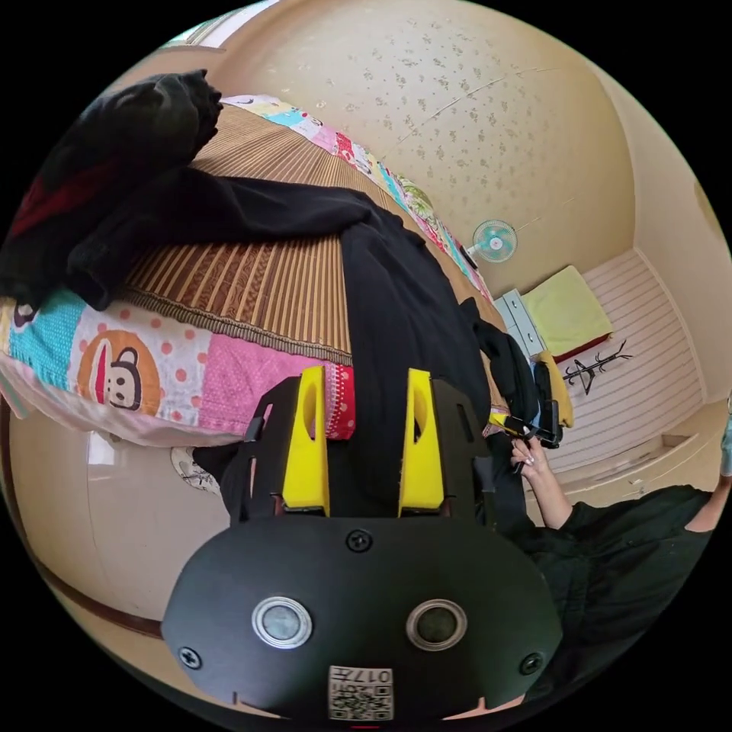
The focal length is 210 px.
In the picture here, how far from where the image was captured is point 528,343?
216.9 centimetres

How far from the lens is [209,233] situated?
0.169 metres

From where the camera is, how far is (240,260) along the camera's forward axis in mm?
201

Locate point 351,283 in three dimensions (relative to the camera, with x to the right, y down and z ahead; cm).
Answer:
(-2.6, -12.8, 29.1)

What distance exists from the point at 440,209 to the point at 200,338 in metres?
2.151

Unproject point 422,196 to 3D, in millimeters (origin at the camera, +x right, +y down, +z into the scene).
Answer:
(394, -1296, 1241)

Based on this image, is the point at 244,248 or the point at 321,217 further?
the point at 321,217

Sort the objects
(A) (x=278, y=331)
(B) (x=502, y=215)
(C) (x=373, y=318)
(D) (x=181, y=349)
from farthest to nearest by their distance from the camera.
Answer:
1. (B) (x=502, y=215)
2. (C) (x=373, y=318)
3. (A) (x=278, y=331)
4. (D) (x=181, y=349)

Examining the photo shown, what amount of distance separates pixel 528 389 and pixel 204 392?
994 mm

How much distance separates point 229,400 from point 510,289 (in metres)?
3.227

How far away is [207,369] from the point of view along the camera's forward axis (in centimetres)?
15.0

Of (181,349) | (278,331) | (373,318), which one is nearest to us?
(181,349)

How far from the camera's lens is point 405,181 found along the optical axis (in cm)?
123.8

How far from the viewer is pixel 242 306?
0.614 feet

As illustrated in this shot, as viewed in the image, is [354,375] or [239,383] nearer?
[239,383]

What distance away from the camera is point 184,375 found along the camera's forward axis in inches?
5.33

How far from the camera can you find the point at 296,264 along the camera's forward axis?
10.21 inches

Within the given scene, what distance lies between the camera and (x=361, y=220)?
1.257 ft

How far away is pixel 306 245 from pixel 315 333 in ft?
0.533

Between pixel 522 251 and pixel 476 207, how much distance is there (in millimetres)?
845

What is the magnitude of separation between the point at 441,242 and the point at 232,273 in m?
1.361

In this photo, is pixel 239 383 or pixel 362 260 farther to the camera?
pixel 362 260

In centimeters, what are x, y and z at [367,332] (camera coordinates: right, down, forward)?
(-0.3, -5.4, 27.9)
